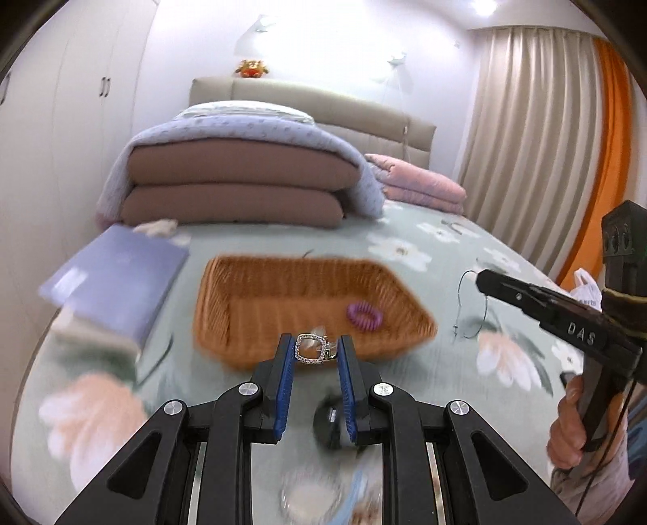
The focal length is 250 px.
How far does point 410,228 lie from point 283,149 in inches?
21.64

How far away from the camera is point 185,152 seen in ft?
1.56

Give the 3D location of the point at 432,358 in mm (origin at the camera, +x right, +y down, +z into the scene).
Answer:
(169, 122, 329)

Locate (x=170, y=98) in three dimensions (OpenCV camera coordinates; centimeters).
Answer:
(-105.2, -126.4, 119.6)

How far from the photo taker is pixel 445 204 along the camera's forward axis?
4.455 ft

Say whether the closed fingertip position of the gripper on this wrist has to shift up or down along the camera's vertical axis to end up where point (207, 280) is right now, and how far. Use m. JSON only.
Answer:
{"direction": "up", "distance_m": 0.030}

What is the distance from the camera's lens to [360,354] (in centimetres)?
24.2

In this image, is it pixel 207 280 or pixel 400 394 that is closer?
pixel 400 394

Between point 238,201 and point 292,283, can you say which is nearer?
point 292,283

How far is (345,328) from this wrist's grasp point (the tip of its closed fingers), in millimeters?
218

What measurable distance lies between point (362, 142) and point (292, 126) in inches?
49.98

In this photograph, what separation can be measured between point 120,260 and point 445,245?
91.7 centimetres

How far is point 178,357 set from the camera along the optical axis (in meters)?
0.26

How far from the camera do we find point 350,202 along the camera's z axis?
796 millimetres

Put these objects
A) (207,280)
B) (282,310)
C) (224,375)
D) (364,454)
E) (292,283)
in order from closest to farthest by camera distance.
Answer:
1. (364,454)
2. (224,375)
3. (207,280)
4. (282,310)
5. (292,283)

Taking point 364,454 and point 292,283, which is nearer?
point 364,454

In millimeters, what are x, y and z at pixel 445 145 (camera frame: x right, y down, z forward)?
(1183, -1225, 1880)

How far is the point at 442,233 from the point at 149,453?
3.493ft

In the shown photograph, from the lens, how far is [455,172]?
2048 millimetres

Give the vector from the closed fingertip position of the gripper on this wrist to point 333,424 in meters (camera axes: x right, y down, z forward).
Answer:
(0.013, 0.095, 0.061)

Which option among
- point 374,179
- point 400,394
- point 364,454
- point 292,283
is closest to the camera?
point 400,394

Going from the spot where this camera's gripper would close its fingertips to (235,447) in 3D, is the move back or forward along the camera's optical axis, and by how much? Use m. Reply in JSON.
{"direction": "back", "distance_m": 0.078}

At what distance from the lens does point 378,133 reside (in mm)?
1594

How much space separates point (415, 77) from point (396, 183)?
127.9 cm

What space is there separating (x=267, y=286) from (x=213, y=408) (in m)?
0.31

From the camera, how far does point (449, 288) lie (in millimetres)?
525

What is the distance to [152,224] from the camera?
1.428 ft
